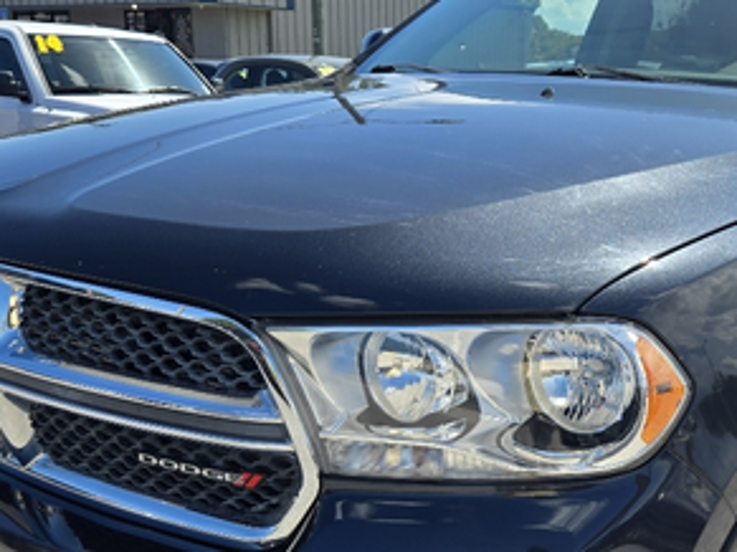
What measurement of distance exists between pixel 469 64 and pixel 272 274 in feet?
5.17

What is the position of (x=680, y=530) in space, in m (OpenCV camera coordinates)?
(0.38, 0.31, 1.29)

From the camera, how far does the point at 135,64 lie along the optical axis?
10010mm

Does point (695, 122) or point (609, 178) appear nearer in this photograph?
point (609, 178)

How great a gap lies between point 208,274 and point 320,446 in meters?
0.27

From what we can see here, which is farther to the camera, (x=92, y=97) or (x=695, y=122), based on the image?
(x=92, y=97)

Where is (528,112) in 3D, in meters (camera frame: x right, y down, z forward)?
(0.30, -0.30, 2.08)

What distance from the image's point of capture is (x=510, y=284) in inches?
53.2

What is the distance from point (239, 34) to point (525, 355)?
109 feet

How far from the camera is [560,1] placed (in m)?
3.00

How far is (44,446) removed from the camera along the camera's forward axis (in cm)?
166

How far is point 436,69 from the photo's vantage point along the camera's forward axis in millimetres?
2877

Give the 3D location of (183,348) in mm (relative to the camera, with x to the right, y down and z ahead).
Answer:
(-237, 96, 1482)

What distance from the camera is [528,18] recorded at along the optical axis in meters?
2.96

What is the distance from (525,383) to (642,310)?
170 millimetres

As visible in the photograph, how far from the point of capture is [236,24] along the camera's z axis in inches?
1311

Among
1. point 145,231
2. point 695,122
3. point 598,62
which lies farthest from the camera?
point 598,62

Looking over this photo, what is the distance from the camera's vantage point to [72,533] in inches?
61.3

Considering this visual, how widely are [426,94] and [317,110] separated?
28 centimetres

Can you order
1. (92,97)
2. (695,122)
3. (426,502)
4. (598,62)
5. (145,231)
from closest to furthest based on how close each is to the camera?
(426,502), (145,231), (695,122), (598,62), (92,97)

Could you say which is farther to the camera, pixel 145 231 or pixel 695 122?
pixel 695 122

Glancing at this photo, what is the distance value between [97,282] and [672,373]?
2.55 feet

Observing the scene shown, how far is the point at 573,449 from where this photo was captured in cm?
129
